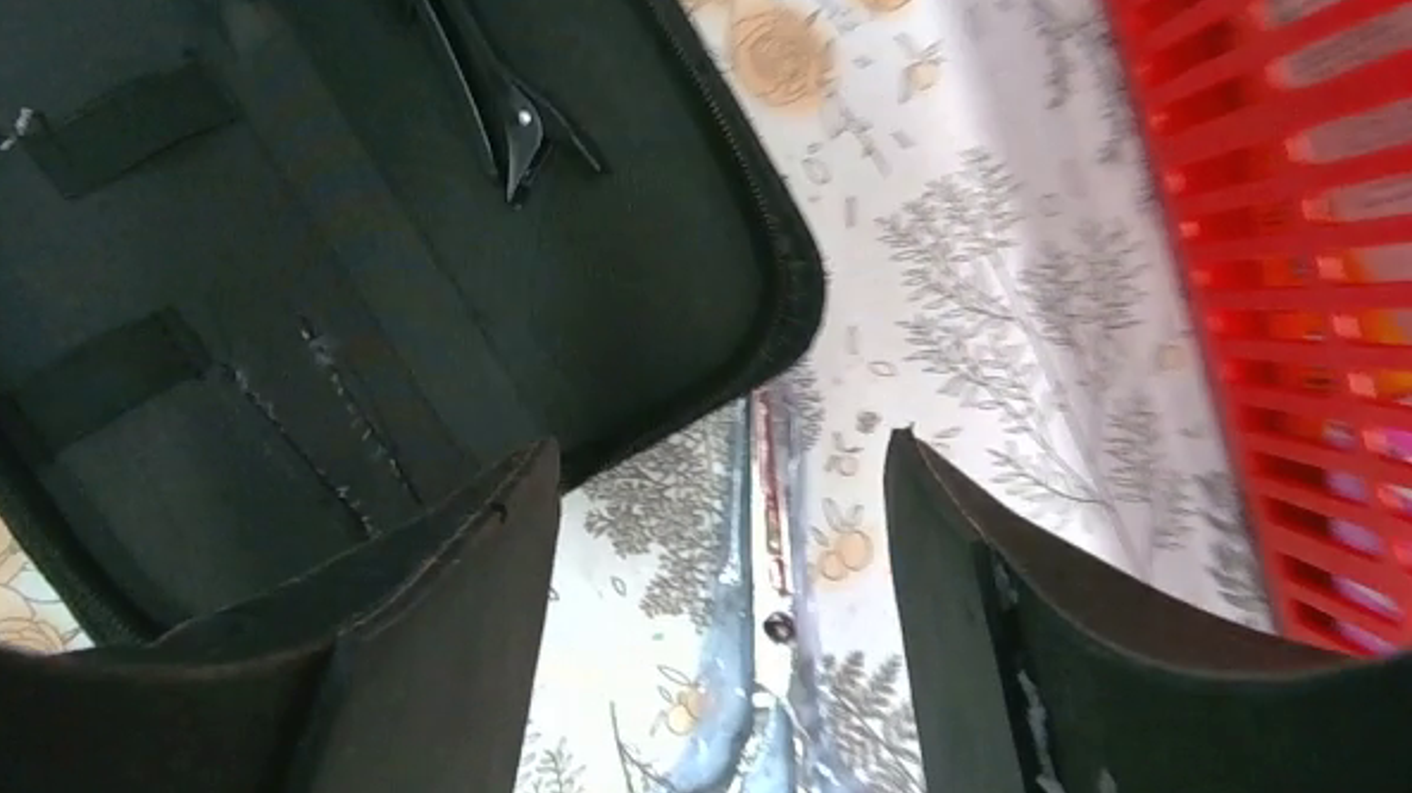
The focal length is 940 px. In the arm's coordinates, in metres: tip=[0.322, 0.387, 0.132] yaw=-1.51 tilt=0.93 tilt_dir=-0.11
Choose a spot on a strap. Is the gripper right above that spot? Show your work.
Strap: pixel (163, 110)
Spot straight below the gripper: (648, 427)
Offset right in the picture ≈ -0.115 m
Offset up in the picture ≈ 0.075 m
Picture right, in the arm's axes = (cos(yaw), sin(yaw)) = (cos(-1.51), sin(-1.51)) = (0.061, -0.998)
Picture up, in the arm's axes = (-sin(yaw), cos(yaw)) = (0.998, 0.061)
Move = offset right × picture right + offset up × picture up = -0.115 × (0.061, -0.998) + 0.075 × (0.998, 0.061) = (0.068, 0.119) m
Target = tip + move = (0.322, 0.387) + (0.068, 0.119) = (0.390, 0.506) m
Distance to move = √(0.068² + 0.119²) = 0.137 m
Lined up (within 0.02 m)? 0.137 ≥ 0.02, so no
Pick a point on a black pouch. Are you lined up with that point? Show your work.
Black pouch: pixel (272, 320)
Spot straight below the gripper: (648, 427)
Offset right in the picture ≈ -0.091 m
Offset up in the picture ≈ 0.027 m
Picture right, in the arm's axes = (cos(yaw), sin(yaw)) = (cos(-1.51), sin(-1.51)) = (0.061, -0.998)
Picture up, in the arm's axes = (-sin(yaw), cos(yaw)) = (0.998, 0.061)
Move = offset right × picture right + offset up × picture up = -0.091 × (0.061, -0.998) + 0.027 × (0.998, 0.061) = (0.021, 0.092) m
Target = tip + move = (0.322, 0.387) + (0.021, 0.092) = (0.343, 0.479) m
Distance to move = √(0.021² + 0.092²) = 0.094 m
Lined up (within 0.02 m)? 0.094 ≥ 0.02, so no
